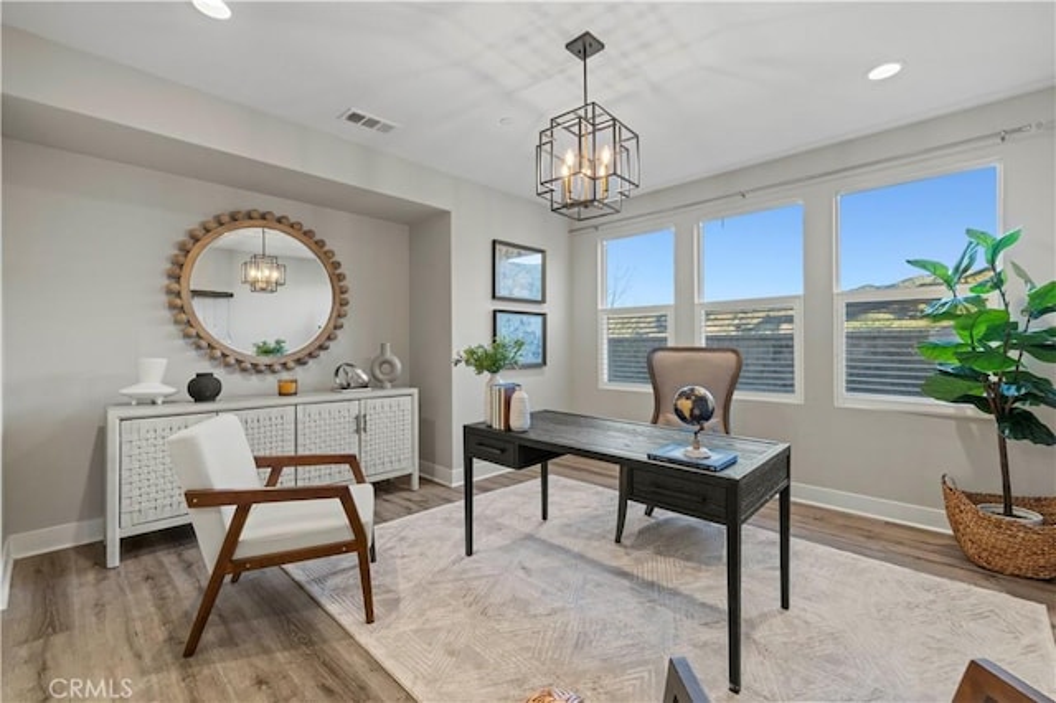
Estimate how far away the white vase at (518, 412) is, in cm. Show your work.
Opposite edges: (520, 388), (520, 431)
Physical size: about 23.5 cm
Size in the image = 431 - 388 = 43 px
Focal length: about 450 px
Distance from the camera = focal length * physical size / size in the image = 450 * 23.5 / 43 = 245.9 cm
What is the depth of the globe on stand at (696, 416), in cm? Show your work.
Opposite edges: (693, 385), (693, 458)
Physical size: about 30.0 cm
Size in the image = 458 - 385 = 73 px
Distance from the camera = focal length * physical size / size in the image = 450 * 30.0 / 73 = 184.9 cm
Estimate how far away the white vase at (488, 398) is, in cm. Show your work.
Opposite edges: (495, 373), (484, 422)
Physical size: about 28.4 cm
Size in the image = sqrt((495 - 484)^2 + (422 - 373)^2) = 50 px
Distance from the camera = focal length * physical size / size in the image = 450 * 28.4 / 50 = 255.6 cm
